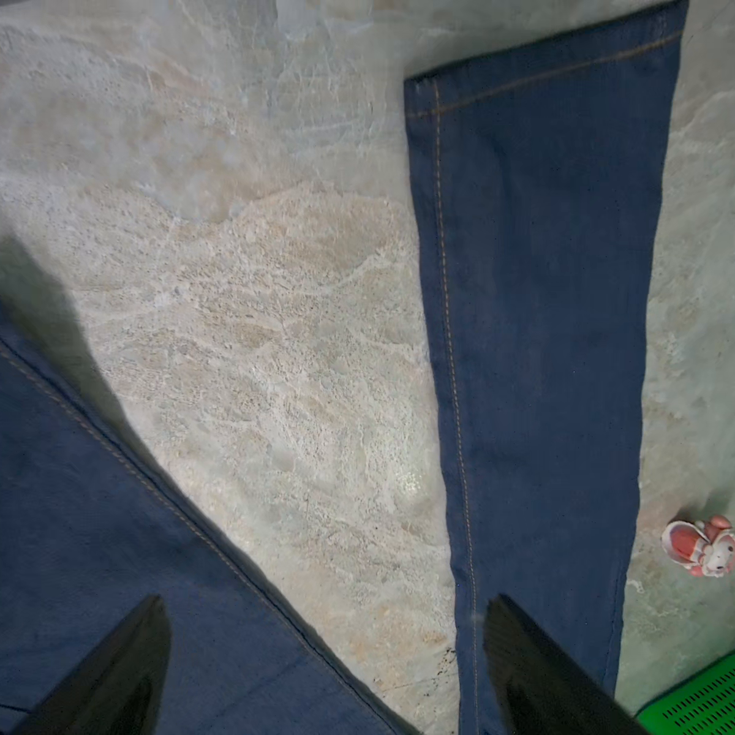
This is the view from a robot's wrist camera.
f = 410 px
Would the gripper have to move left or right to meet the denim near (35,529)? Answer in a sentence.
To center on the denim near (35,529), the arm must translate left.

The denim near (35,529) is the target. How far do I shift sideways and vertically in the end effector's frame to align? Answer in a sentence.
The alignment correction needed for the denim near (35,529) in the end effector's frame is 5.9in to the left and 3.0in down.

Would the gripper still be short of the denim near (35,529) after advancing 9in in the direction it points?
no

